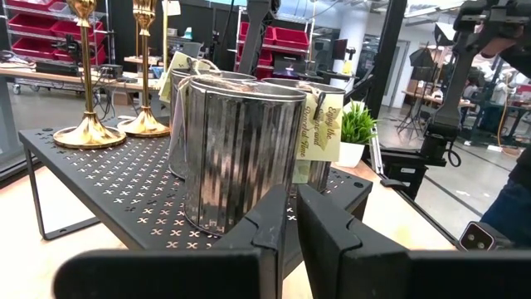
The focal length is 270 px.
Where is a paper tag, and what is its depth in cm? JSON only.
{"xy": [319, 136], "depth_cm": 20.2}
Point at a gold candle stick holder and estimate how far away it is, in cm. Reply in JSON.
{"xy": [89, 135], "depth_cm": 27.3}
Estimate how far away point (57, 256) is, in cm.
30.8
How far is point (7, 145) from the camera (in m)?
2.227
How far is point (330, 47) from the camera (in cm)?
406.7
